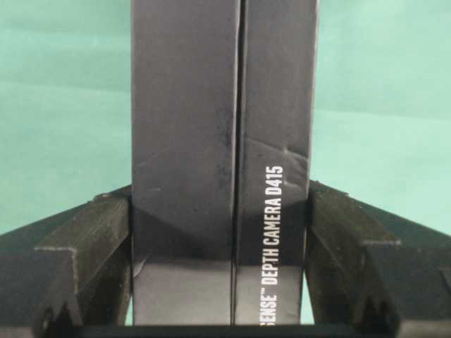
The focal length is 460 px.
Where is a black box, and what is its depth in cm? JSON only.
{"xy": [185, 40], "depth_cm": 10.7}
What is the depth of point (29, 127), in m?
0.293
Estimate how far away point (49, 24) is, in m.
0.276
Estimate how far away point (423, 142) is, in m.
0.290
